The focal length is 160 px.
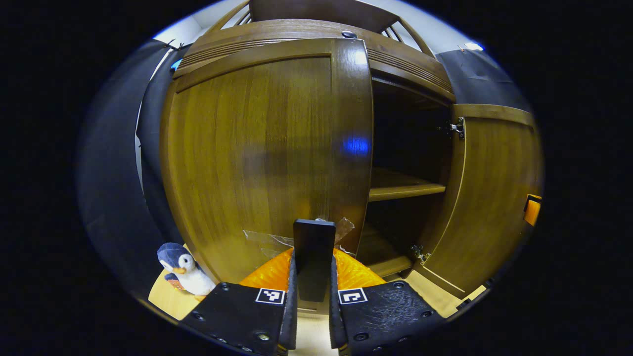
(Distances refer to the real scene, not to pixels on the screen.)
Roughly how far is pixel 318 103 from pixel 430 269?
0.477 m

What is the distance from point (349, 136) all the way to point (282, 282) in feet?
0.478

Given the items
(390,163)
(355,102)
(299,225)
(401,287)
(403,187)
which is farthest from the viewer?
(390,163)

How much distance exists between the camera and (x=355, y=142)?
14.3 centimetres

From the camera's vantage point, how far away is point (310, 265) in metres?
0.111

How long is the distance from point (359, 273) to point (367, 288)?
0.024 metres

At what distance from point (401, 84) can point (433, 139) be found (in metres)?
0.182

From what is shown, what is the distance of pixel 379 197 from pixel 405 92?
8.69 inches

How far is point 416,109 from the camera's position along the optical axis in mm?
321

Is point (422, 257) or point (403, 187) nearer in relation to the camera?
point (403, 187)

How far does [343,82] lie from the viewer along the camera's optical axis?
12.3 centimetres

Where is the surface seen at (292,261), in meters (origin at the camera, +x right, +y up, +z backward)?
(-0.018, -0.073, -0.110)

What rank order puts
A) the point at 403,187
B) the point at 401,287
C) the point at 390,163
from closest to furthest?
the point at 401,287, the point at 403,187, the point at 390,163

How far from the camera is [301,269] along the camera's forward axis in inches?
4.38

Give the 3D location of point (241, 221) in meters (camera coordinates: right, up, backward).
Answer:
(-0.087, -0.055, -0.165)

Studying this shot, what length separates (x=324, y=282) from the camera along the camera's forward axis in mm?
112

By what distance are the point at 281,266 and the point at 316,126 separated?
0.137m

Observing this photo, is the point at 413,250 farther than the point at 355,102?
Yes

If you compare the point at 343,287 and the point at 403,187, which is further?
the point at 403,187

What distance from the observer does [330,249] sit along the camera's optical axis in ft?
0.356

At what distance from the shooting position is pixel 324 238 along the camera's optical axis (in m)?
0.107

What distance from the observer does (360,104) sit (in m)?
0.131

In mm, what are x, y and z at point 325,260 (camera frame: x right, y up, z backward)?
(8, -72, -110)
